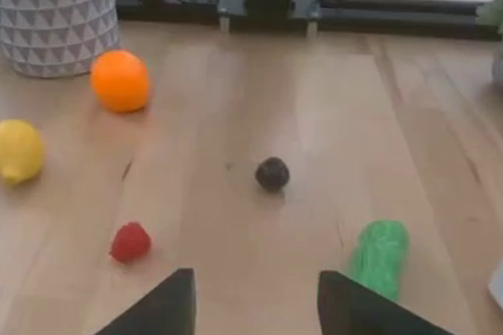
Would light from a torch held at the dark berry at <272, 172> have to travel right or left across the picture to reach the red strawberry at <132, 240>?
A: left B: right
A: left

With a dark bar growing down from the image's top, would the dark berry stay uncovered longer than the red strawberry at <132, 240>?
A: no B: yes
A: no

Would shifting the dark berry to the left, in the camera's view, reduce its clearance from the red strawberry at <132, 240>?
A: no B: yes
B: yes

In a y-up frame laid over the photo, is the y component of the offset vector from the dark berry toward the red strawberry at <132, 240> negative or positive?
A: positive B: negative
B: negative

